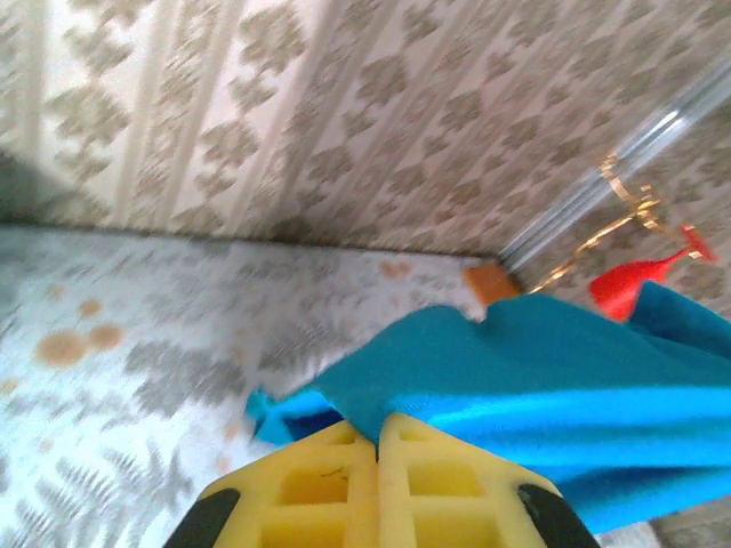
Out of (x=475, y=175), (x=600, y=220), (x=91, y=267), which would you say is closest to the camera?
(x=91, y=267)

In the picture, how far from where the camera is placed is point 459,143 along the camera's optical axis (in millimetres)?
662

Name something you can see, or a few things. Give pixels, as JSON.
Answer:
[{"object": "blue cloth", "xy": [549, 400]}]

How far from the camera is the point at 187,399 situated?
47.9 cm

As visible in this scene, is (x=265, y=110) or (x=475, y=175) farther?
(x=475, y=175)

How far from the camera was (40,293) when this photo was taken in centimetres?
46.2

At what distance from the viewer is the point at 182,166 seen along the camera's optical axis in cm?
51.7

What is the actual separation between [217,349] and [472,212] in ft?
1.739

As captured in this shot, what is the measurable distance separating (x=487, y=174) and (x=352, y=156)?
0.878ft

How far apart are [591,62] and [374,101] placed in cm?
32.3

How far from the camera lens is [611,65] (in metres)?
0.634

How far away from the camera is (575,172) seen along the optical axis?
85.4cm

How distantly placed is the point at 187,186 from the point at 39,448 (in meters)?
0.312

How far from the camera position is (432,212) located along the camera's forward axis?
79.3 centimetres

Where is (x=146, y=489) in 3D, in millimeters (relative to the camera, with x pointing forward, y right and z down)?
(411, -208, 200)

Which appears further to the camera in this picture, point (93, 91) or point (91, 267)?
point (91, 267)

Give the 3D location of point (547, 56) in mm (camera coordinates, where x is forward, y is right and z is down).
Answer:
(576, 233, -285)

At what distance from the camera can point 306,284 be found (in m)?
0.669
